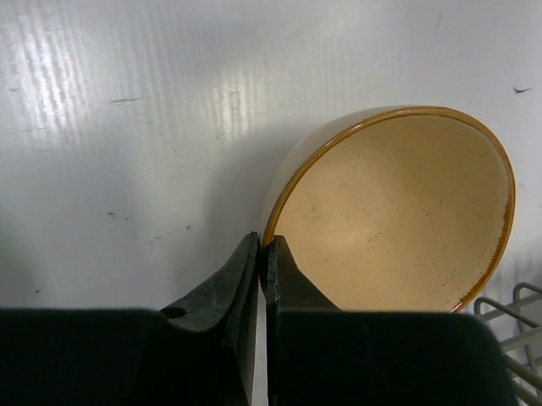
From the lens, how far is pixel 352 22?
196 millimetres

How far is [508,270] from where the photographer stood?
0.850 ft

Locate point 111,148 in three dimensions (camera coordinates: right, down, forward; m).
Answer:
(-0.074, -0.025, 0.174)

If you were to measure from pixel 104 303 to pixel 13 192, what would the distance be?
66 mm

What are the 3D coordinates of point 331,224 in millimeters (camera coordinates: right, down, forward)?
(26, 9, 164)

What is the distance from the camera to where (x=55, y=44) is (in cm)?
16.0

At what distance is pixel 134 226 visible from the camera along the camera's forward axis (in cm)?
18.3

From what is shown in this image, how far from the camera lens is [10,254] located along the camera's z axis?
170 millimetres

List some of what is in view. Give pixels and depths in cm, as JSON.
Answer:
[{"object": "tan bowl", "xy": [395, 217], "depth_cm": 16.8}, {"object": "dish rack", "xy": [531, 314], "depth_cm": 26.1}]

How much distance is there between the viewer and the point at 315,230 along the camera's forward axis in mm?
161

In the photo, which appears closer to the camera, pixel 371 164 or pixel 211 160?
pixel 371 164

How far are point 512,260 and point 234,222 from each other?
20.1 cm

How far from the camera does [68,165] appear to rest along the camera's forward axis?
17.0 cm

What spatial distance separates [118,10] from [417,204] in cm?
15.8

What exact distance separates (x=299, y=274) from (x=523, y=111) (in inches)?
8.79

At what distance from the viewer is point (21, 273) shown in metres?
0.17

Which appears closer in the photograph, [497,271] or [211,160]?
[211,160]
